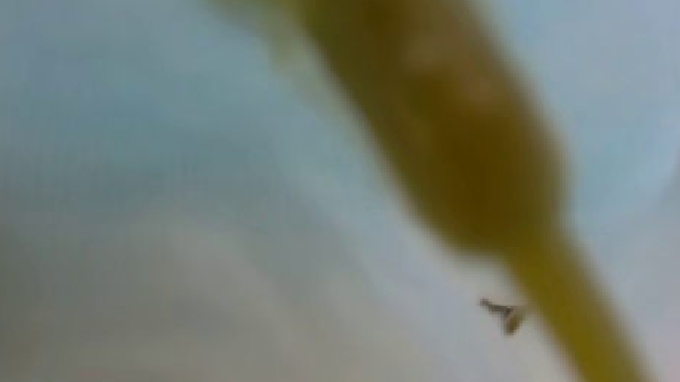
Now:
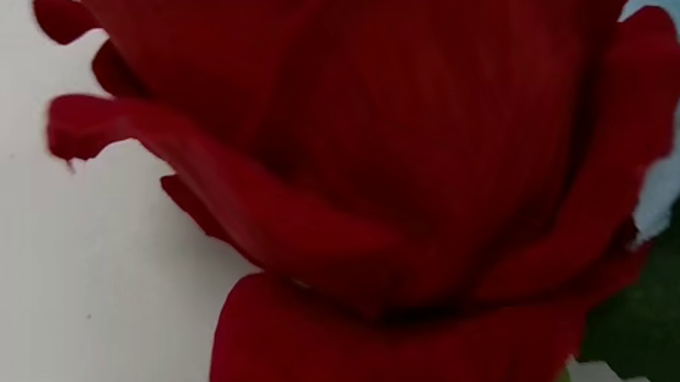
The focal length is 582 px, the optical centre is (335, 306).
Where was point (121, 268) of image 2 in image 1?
out of view
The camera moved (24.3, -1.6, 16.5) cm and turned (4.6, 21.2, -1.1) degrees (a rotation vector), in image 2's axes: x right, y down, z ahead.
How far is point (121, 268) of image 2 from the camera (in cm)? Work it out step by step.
In image 1: out of view, so can't triangulate
Depth by eye ≈ 12.1 cm
